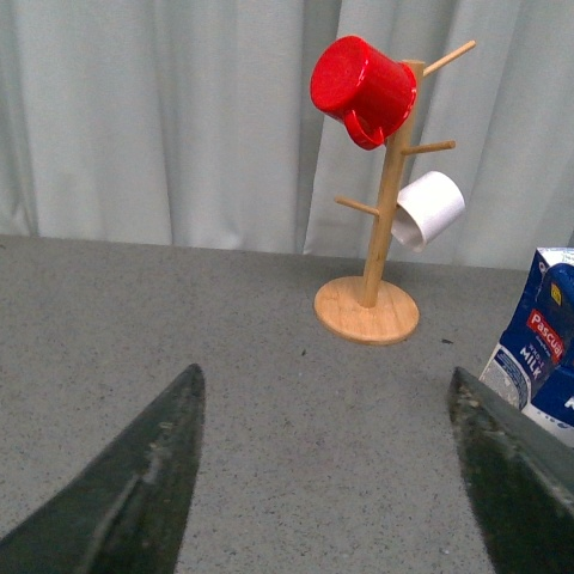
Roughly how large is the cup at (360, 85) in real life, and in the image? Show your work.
Actual span ≈ 9.4 cm
Edge pixels: (324, 51), (402, 124)
Apparent span = √((402 - 324)² + (124 - 51)²) = 107 px
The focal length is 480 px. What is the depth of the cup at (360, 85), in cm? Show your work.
Depth = focal length × actual span / apparent span = 480 × 9.4 / 107 = 42.2 cm
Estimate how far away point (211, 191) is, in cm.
68.0
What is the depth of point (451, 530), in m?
0.37
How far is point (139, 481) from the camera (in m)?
0.07
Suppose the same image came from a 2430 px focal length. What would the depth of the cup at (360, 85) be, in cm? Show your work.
Depth = focal length × actual span / apparent span = 2430 × 9.4 / 107 = 213.5 cm
